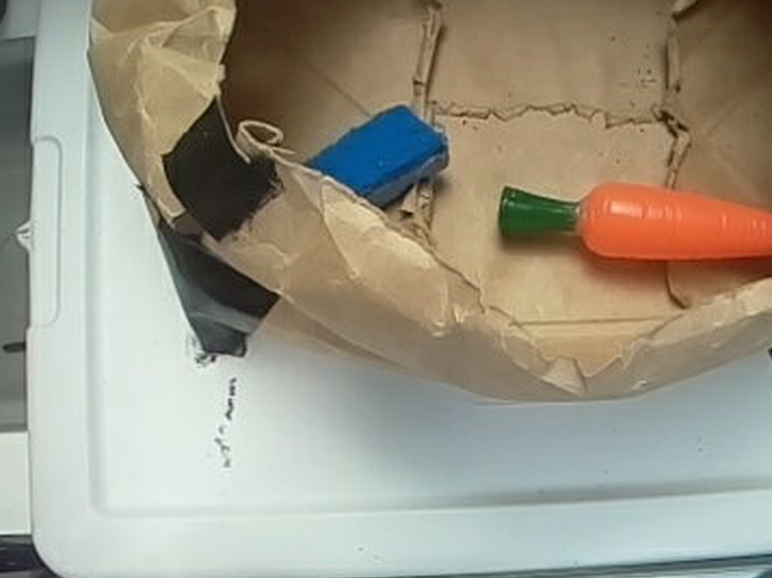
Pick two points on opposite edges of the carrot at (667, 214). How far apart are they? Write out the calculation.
Real size ≈ 2.6 cm
Edge pixels: (667, 189), (667, 258)
Size in the image = 258 − 189 = 69 px
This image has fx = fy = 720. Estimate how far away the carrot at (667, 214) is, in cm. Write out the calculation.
Depth = focal length × real size ÷ size in the image = 720 × 2.6 ÷ 69 = 27.1 cm
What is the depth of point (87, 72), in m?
0.305
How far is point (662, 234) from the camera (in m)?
0.266
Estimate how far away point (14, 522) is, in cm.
29.7
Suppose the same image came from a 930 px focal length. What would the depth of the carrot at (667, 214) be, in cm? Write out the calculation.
Depth = focal length × real size ÷ size in the image = 930 × 2.6 ÷ 69 = 35.0 cm
